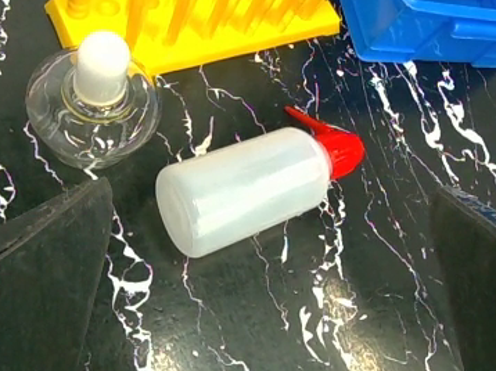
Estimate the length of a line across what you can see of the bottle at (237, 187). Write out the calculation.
Real span ~ 14.5 cm
Endpoints: (165, 223), (351, 133)
Span in the image = sqrt((351 - 165)**2 + (223 - 133)**2) = 207 px
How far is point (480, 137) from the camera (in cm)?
50.3
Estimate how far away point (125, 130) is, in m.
0.320
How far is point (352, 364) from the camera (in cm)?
35.9
